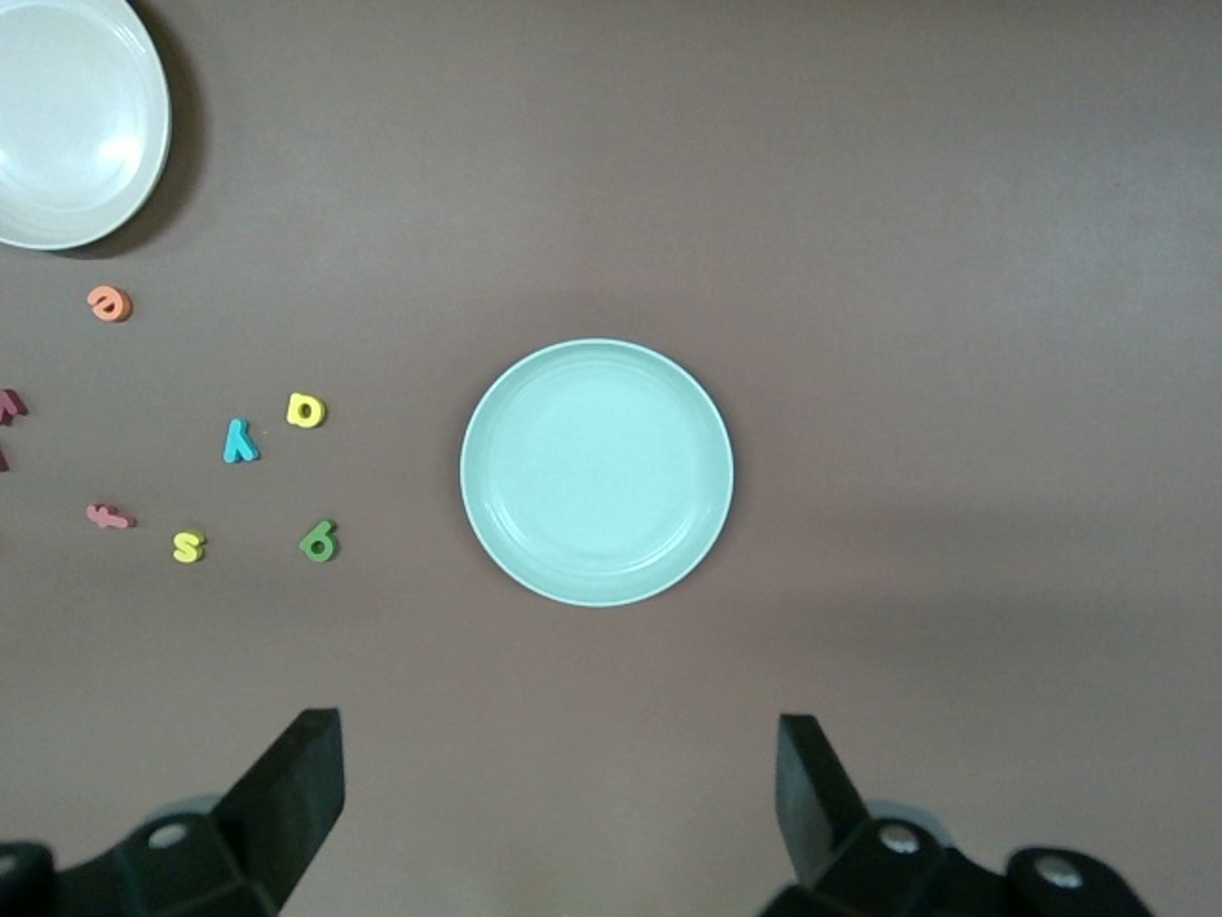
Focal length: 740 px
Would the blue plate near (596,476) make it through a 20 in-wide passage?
yes
